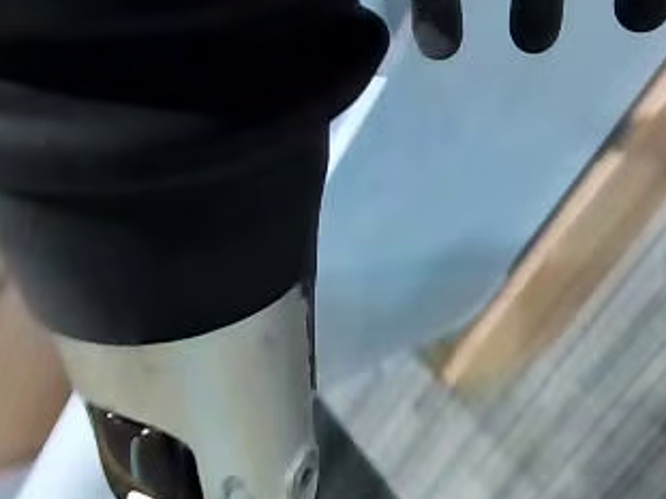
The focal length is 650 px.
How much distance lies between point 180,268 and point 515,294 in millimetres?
454

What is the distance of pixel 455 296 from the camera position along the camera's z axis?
430 mm

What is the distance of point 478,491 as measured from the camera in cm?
69.9

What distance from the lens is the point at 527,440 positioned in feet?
2.16

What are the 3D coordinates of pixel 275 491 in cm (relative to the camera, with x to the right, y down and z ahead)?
(-0.5, 2.4, 6.8)

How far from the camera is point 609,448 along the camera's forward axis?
0.60 meters

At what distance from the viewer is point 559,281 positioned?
0.53 meters

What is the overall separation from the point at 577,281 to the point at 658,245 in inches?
3.45

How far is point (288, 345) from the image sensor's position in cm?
6.4

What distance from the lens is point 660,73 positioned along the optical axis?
397 mm

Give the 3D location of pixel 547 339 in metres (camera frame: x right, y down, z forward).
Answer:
(0.206, 0.087, 0.612)

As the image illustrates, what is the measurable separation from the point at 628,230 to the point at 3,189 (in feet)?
1.90

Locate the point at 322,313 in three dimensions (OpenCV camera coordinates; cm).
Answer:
(-0.4, 3.0, 31.7)

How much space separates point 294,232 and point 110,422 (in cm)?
2.3

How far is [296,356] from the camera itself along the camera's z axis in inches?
2.60

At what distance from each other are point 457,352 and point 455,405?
0.23m

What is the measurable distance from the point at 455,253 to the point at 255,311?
0.32m

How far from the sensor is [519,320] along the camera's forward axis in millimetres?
522
